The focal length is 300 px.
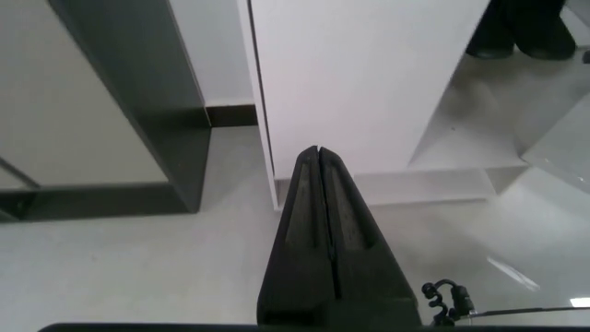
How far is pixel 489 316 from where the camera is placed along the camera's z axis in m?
0.50

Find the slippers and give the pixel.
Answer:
(521, 27)
